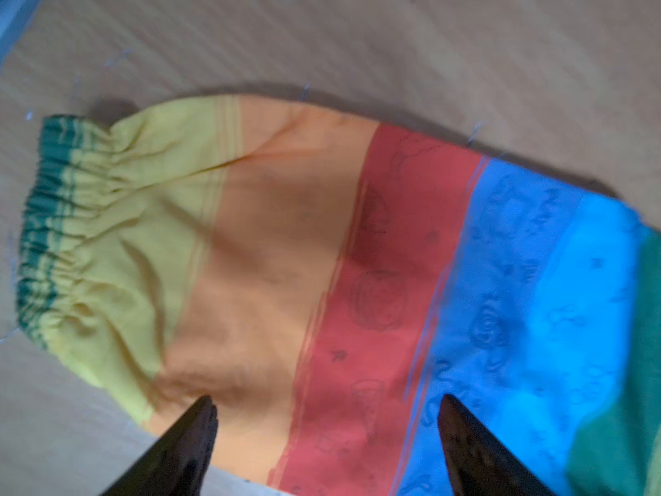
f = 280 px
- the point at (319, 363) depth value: 12.4cm.
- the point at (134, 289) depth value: 11.0cm.
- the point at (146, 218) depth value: 11.1cm.
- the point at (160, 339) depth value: 11.2cm.
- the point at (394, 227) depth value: 13.1cm.
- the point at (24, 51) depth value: 10.4cm.
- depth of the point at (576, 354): 14.8cm.
